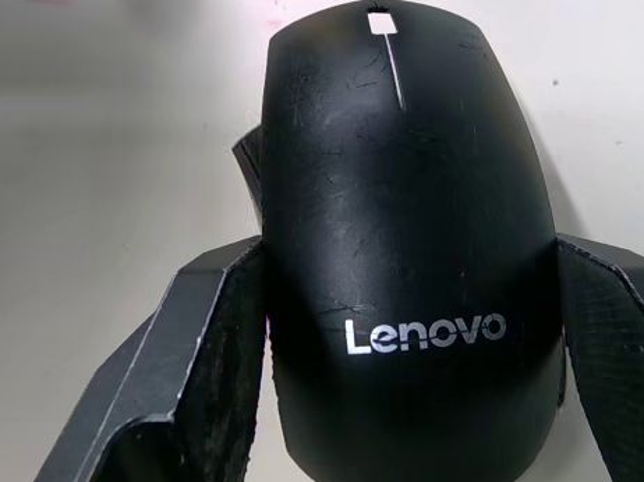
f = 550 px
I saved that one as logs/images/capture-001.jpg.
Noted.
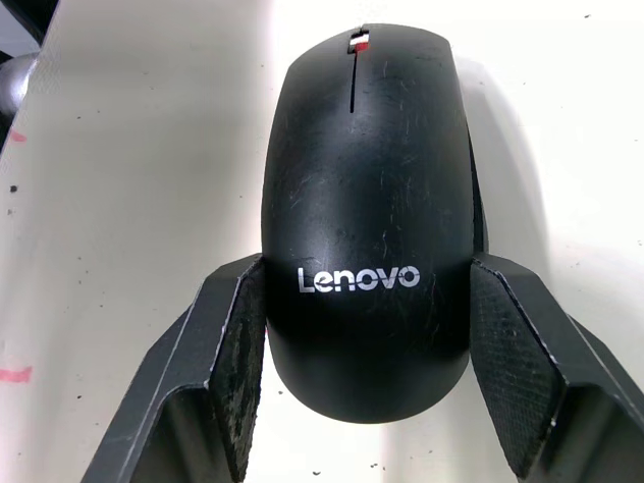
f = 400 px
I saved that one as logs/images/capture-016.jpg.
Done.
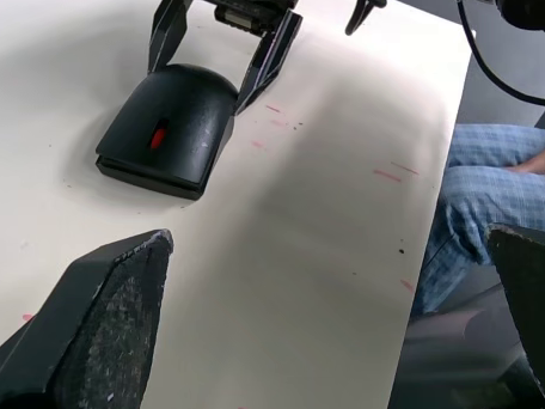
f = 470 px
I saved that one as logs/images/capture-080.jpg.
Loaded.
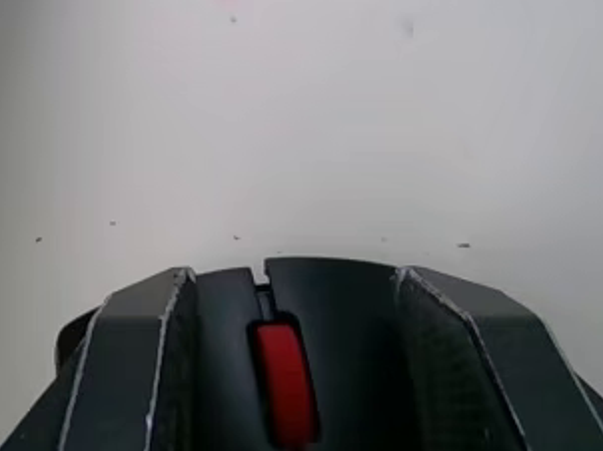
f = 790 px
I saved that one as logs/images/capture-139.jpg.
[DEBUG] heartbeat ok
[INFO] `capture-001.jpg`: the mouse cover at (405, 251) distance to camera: 8.6 cm
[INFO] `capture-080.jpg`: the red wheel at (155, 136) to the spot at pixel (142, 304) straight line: 17.9 cm
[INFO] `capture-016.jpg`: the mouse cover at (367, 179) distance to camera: 8.9 cm
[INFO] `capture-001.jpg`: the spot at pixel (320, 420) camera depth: 8.8 cm
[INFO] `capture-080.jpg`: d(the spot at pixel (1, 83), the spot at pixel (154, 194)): 13.8 cm
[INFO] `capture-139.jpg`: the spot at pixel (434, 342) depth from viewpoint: 8.7 cm
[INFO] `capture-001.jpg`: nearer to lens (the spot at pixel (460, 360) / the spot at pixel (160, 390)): The spot at pixel (160, 390)
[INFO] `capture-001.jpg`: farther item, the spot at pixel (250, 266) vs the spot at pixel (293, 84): The spot at pixel (293, 84)
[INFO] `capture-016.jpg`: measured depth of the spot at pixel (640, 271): 12.2 cm
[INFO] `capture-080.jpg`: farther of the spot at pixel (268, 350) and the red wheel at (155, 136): The red wheel at (155, 136)
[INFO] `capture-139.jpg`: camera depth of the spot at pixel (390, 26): 13.7 cm
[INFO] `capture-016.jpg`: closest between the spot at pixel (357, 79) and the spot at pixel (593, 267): The spot at pixel (357, 79)
